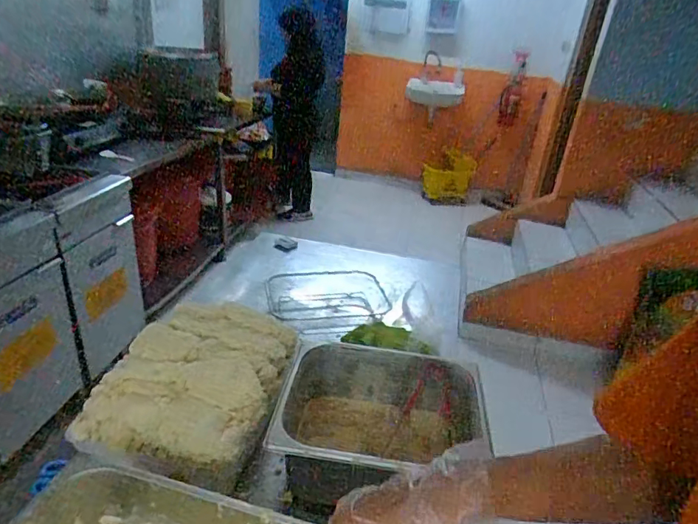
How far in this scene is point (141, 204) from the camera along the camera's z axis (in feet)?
8.515

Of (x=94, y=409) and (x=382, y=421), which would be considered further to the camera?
(x=382, y=421)

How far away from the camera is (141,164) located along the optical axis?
2.591 m

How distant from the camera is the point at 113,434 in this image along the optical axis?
72.9cm

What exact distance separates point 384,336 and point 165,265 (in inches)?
74.59

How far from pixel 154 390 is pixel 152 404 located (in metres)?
0.027

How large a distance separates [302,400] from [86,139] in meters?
2.149

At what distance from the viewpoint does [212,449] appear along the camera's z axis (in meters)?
0.716

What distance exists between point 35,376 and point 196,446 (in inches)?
52.24

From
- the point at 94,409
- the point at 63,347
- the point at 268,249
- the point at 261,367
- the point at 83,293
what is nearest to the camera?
the point at 94,409

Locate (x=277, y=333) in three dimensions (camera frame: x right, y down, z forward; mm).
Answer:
(-142, 142, 958)

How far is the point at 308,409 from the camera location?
899 mm

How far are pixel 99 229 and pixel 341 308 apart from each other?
1213 millimetres

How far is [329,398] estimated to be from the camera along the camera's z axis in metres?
0.907

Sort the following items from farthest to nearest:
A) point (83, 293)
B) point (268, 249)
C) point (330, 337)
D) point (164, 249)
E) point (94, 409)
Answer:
point (164, 249) > point (83, 293) > point (268, 249) > point (330, 337) > point (94, 409)

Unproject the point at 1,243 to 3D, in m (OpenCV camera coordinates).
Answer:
(-1.235, -0.067, 1.722)

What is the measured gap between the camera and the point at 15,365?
1.645m

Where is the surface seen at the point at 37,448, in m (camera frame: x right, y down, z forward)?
(-1.093, 0.653, 1.701)

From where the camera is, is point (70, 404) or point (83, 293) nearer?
point (70, 404)

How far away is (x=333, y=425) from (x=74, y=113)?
2203 millimetres

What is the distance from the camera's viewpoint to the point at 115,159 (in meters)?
2.539

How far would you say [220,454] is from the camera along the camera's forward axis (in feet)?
2.353

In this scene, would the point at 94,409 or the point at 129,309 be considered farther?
the point at 129,309
